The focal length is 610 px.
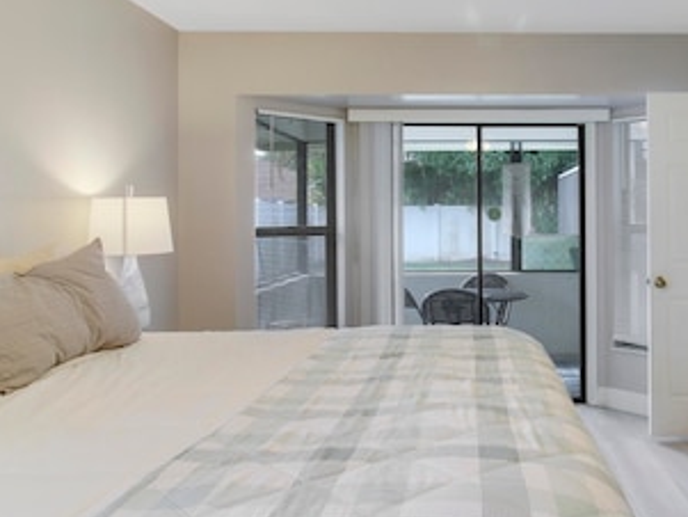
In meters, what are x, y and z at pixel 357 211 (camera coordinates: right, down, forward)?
(0.15, -0.35, 4.62)

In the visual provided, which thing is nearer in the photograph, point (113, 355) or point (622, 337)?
point (113, 355)

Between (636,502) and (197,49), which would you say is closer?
(636,502)

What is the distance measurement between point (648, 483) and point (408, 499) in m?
2.25

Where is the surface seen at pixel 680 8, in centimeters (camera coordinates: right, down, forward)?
(176, -133, 285)

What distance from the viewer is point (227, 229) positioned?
3.91 meters

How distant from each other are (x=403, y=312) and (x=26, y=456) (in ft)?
11.0

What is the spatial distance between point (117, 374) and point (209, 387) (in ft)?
1.18

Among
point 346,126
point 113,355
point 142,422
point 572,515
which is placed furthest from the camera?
point 346,126

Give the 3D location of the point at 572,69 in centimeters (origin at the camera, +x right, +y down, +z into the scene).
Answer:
(138, -114, 342)

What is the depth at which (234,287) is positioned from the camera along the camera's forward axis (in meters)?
3.94

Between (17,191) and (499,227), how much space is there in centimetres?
314

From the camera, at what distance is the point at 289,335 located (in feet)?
8.78

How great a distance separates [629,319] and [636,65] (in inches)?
66.8

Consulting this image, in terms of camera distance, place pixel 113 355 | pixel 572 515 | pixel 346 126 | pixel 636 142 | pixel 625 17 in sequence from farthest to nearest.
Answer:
pixel 346 126, pixel 636 142, pixel 625 17, pixel 113 355, pixel 572 515

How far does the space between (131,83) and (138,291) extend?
1.13 m

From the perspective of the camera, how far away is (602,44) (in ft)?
11.1

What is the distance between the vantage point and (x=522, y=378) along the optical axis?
5.60 feet

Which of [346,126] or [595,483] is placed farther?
[346,126]

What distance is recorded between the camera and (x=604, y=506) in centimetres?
97

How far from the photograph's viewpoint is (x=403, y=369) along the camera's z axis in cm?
192

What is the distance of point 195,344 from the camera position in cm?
260

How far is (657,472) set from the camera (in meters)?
2.80
